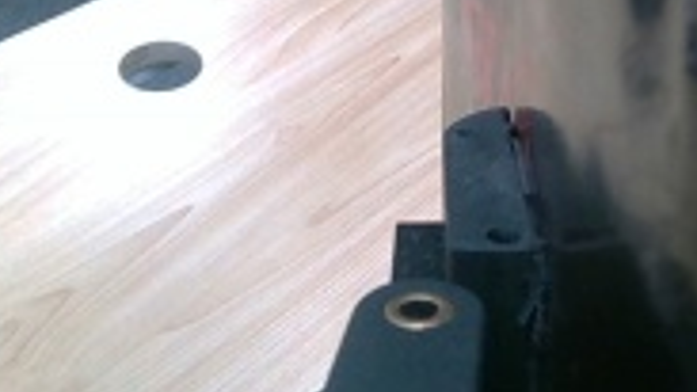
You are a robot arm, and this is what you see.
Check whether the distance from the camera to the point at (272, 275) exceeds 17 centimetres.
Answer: yes
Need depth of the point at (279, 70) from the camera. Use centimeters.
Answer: 52.5
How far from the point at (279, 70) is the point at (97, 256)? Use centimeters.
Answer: 16.8
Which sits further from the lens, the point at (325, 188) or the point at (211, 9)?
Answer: point at (211, 9)
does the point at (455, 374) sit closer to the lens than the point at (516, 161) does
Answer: yes
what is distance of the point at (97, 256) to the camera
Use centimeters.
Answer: 42.4
